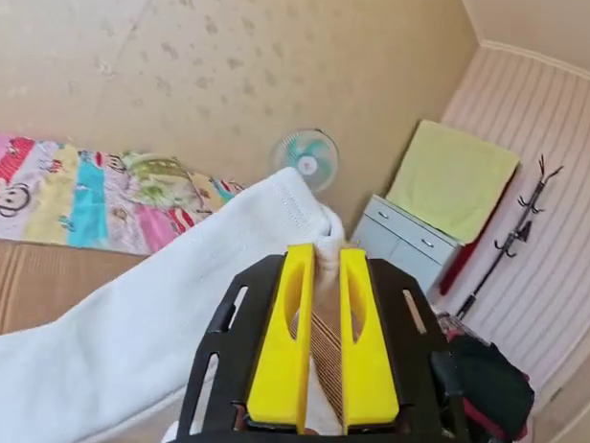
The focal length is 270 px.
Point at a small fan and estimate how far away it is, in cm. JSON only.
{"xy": [308, 152], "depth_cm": 174.0}
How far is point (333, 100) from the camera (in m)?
2.04
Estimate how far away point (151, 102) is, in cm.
123.9
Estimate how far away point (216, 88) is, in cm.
145.0
